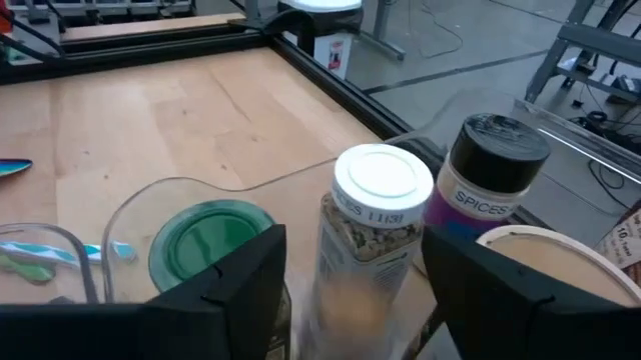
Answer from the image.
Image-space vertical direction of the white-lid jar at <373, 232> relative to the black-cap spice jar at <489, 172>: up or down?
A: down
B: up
A
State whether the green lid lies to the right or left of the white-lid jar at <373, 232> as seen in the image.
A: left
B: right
A
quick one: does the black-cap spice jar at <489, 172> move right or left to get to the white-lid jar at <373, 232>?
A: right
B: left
B
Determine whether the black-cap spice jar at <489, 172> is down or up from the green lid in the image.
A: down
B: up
B
